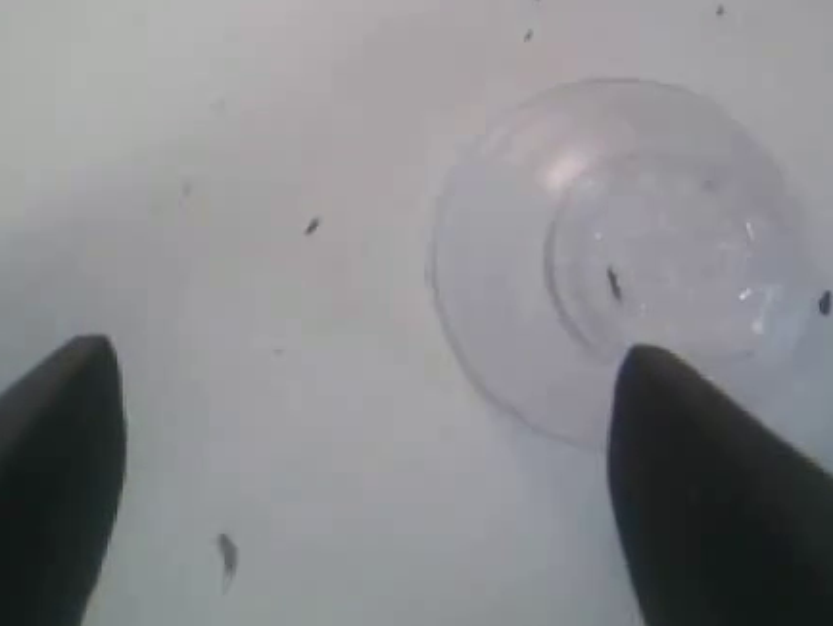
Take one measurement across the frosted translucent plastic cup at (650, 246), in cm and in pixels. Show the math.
Actual span ~ 9.2 cm
Edges: (436, 307), (793, 207)
Span in the image = sqrt((793 - 436)**2 + (307 - 207)**2) = 371 px
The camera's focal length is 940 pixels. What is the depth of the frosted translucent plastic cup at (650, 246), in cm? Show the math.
Distance = focal length * actual span / span in the image = 940 * 9.2 / 371 = 23.3 cm
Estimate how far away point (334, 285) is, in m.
0.24
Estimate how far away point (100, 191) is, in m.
0.25
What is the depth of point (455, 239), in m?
0.24
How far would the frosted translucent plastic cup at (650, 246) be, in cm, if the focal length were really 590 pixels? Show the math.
Distance = focal length * actual span / span in the image = 590 * 9.2 / 371 = 14.6 cm
